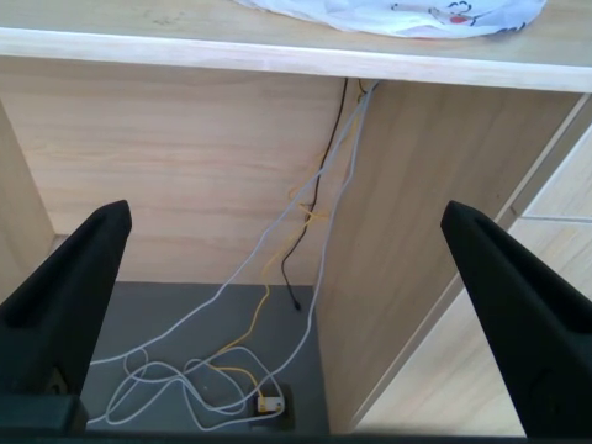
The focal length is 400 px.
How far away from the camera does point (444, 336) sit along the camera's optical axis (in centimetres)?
58.1

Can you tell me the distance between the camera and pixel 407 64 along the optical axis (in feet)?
0.990

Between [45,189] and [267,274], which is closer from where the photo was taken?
[45,189]

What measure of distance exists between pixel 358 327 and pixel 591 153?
0.535 meters

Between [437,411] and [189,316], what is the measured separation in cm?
65.3

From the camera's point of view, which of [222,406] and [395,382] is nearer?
[395,382]

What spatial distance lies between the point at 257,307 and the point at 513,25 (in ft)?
3.150

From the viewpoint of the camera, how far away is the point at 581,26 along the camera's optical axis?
35.2 cm

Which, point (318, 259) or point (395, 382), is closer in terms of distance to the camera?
point (395, 382)

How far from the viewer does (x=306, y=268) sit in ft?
3.830

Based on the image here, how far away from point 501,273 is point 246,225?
0.945 m

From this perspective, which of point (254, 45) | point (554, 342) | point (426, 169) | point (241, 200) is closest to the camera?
point (554, 342)

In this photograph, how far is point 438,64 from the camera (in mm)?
305

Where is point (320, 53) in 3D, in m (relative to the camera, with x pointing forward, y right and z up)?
(0.287, 0.016, 0.117)

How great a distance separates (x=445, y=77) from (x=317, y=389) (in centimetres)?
91.3

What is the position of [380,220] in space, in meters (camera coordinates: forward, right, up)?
(0.721, 0.144, 0.002)

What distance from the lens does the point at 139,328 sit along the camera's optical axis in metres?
1.059

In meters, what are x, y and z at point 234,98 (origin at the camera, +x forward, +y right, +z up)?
(0.785, -0.120, 0.240)

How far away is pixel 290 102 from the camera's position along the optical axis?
0.805 meters

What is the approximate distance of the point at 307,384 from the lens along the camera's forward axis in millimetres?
1052

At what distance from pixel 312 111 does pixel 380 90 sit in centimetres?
14.7

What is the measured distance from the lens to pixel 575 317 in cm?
9.4

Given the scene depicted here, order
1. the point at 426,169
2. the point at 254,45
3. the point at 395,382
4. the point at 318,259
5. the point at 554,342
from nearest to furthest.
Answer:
the point at 554,342, the point at 254,45, the point at 426,169, the point at 395,382, the point at 318,259
